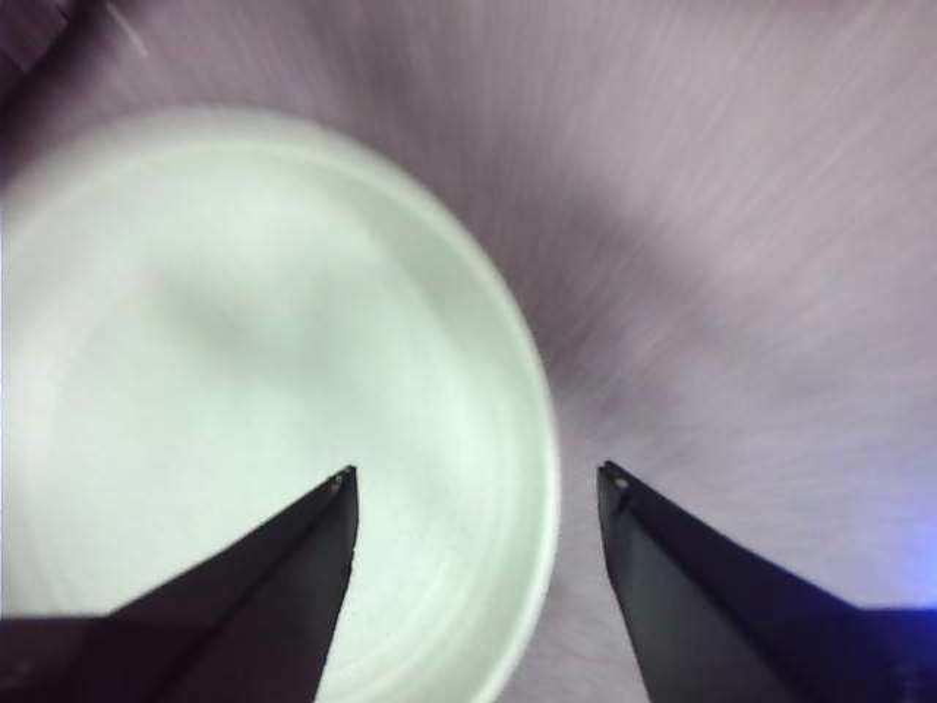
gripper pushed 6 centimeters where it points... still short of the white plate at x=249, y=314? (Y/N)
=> Y
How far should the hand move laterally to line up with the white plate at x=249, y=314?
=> 8 centimeters left
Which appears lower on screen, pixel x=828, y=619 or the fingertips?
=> pixel x=828, y=619
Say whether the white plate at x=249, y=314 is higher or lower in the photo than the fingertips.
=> higher
